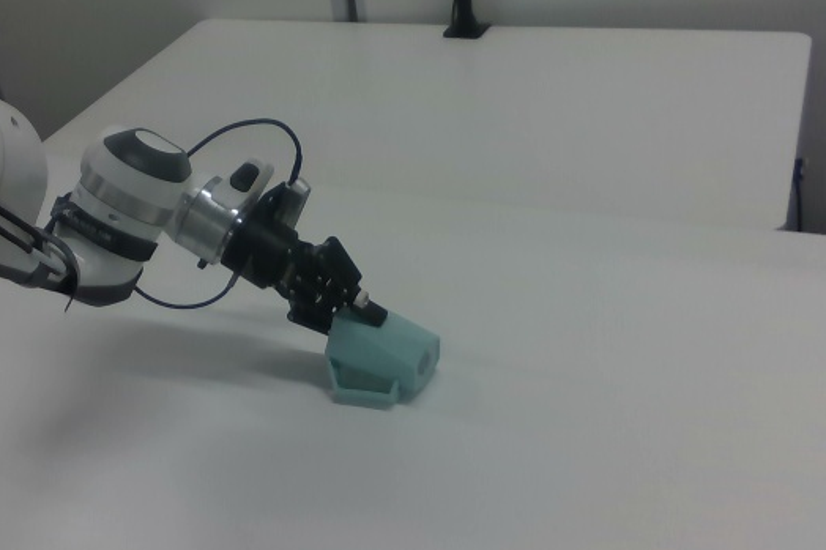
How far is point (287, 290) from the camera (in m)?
1.031
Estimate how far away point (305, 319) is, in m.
1.059
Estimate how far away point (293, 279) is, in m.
1.015
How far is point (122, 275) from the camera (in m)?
0.946
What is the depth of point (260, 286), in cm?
102.1
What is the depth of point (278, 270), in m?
1.028
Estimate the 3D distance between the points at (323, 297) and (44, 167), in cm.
36.1
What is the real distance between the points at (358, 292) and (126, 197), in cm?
26.5
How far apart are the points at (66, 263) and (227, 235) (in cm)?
18.4
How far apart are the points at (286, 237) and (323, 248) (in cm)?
4.9
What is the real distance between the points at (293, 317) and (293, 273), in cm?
7.6
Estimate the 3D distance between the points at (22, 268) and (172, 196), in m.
0.174
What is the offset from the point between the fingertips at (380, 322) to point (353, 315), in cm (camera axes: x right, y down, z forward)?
-2.9, -0.7, 0.0
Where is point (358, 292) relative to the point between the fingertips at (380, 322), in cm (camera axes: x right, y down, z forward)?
-2.4, -3.2, -0.8
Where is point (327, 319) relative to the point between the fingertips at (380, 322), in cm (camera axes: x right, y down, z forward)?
-5.7, -0.2, 1.7
